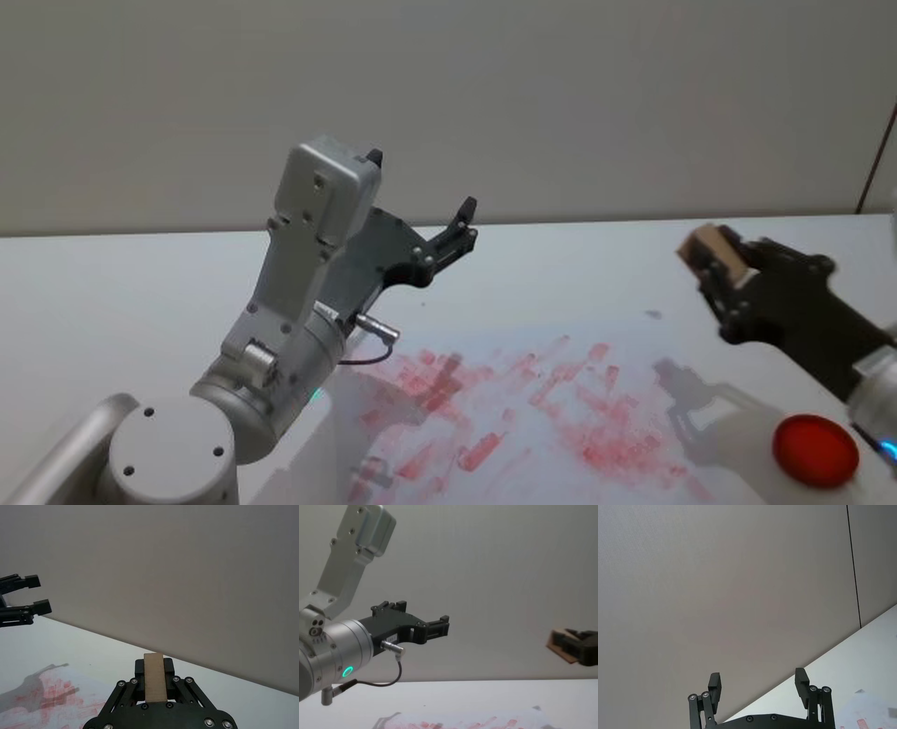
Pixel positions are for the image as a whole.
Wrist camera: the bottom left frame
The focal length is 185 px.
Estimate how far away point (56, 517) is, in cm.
44.3
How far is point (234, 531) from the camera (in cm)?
28.4
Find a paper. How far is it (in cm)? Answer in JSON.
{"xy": [52, 703], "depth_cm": 32.2}
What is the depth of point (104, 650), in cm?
45.1
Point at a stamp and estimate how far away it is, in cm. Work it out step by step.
Position in the image: (154, 682)
Endpoints: (144, 678), (165, 677)
Span in the image = sqrt((165 - 144)^2 + (678 - 677)^2) = 21 px
True span: about 1.7 cm
Distance = focal length * true span / span in the image = 185 * 1.7 / 21 = 15.0 cm
